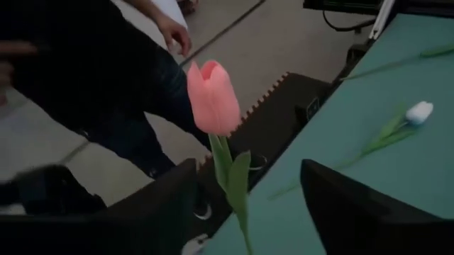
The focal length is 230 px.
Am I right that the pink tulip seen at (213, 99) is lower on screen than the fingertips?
No.

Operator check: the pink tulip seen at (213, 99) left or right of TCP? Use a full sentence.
With the gripper as reference, the pink tulip seen at (213, 99) sits to the left.

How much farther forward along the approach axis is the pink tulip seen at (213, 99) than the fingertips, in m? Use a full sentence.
The gripper's remaining advance to be level with the pink tulip seen at (213, 99) is 0.038 metres.

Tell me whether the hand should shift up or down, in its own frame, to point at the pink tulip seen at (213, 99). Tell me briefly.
Move the gripper up.

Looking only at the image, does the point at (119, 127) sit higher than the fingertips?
Yes.

